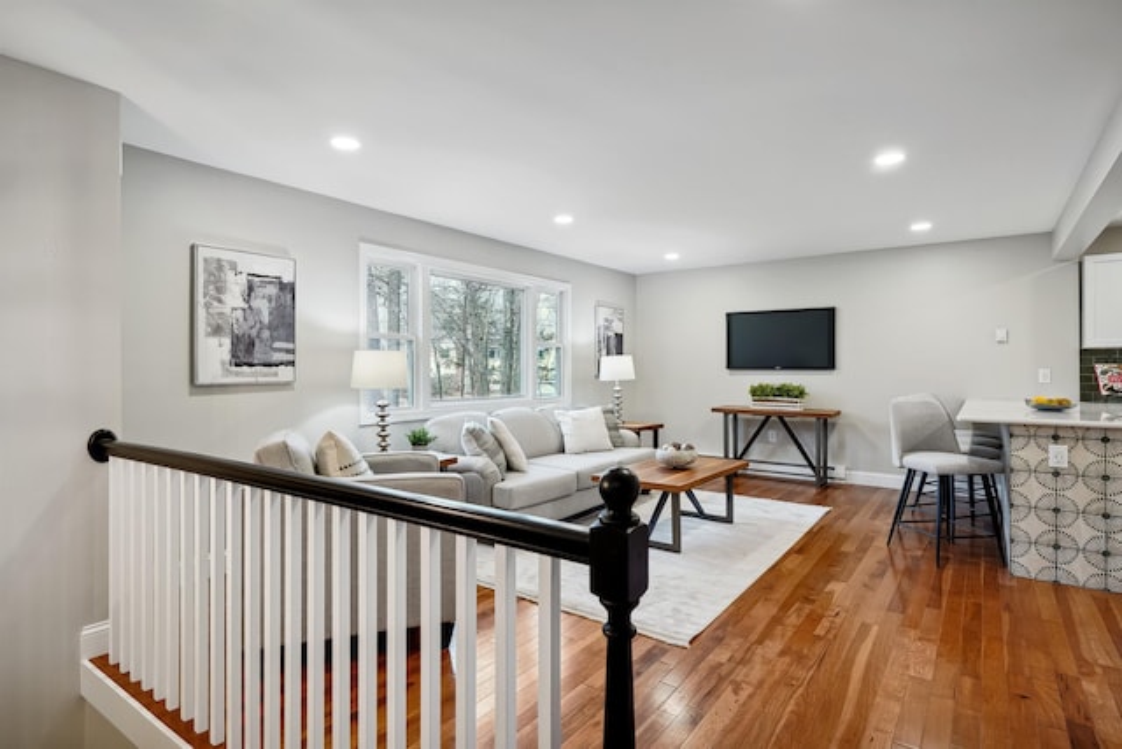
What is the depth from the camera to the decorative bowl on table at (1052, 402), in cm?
387.6
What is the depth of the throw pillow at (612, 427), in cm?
566.2
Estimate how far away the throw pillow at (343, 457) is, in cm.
266.9
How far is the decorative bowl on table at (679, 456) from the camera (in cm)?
430.1
